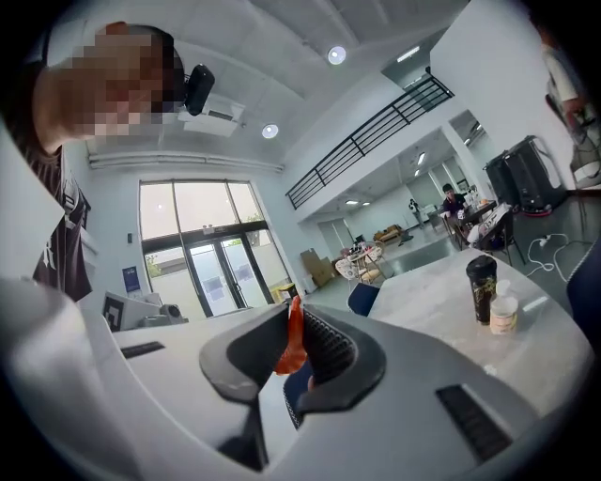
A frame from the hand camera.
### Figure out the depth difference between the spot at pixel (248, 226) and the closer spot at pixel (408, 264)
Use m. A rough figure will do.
Something like 1.4m.

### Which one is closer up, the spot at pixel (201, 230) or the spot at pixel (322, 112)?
The spot at pixel (201, 230) is nearer the lens.

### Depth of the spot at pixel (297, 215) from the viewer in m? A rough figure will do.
Roughly 5.4m from the viewpoint.

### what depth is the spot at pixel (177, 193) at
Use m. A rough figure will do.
Close to 3.0m.

